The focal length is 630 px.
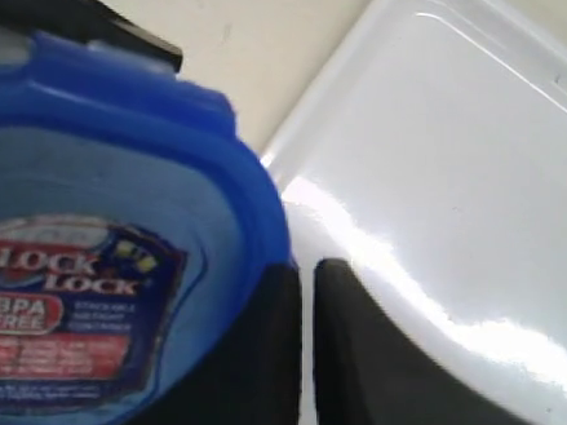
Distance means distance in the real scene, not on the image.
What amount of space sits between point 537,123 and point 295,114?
4.34 inches

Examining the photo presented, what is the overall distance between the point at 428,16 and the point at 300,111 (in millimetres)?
74

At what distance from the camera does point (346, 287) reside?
0.103 metres

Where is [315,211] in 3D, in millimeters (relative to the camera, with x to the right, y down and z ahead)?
(14, -1, 279)

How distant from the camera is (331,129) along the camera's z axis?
0.911 feet

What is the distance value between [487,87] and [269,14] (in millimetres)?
103

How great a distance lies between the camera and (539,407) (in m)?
0.288

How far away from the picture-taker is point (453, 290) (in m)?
0.284

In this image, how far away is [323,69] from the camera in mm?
271

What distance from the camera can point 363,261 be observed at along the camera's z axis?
28.1cm

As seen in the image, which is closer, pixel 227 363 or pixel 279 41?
pixel 227 363

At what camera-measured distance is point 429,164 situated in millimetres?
282

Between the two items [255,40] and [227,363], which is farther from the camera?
[255,40]

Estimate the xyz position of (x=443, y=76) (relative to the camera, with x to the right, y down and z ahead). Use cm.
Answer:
(7.2, -6.1, 28.2)

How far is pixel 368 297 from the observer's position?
3.95 inches

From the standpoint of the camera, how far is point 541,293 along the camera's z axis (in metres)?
0.287

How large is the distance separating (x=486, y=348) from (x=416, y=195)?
73 mm

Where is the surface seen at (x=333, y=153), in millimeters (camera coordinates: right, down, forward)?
(22, -26, 279)

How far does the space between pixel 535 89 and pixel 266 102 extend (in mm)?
121

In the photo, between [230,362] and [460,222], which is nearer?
[230,362]
